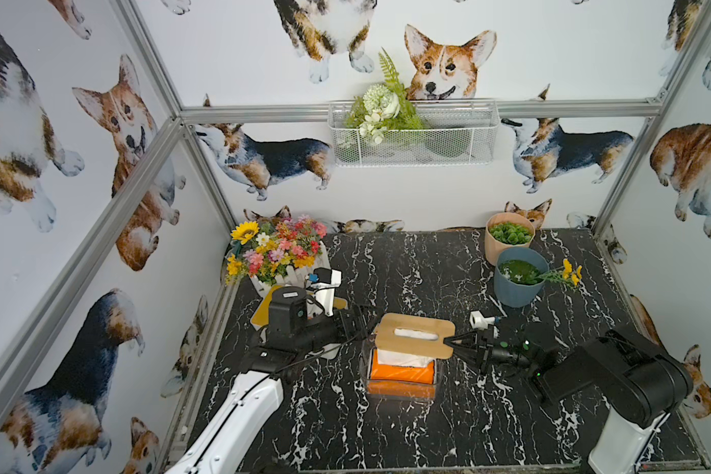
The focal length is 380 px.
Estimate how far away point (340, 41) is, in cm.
84.3
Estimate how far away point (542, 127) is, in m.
1.018
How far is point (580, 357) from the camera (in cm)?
57.1
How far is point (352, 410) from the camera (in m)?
0.876
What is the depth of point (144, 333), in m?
0.803
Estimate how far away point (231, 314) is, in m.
1.055
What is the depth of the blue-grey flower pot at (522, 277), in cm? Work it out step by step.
Endpoints: (522, 248), (522, 306)
Real span ≈ 15.8 cm
Span in the image = 306 - 248 = 58 px
Distance = focal length × real span / span in the image = 380 × 15.8 / 58 = 103.5 cm
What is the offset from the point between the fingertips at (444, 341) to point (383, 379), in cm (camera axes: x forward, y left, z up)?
2.0, 13.4, -9.0
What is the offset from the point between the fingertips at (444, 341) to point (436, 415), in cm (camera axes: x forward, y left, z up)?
3.9, 1.5, -17.7
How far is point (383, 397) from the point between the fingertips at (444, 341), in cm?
20.8
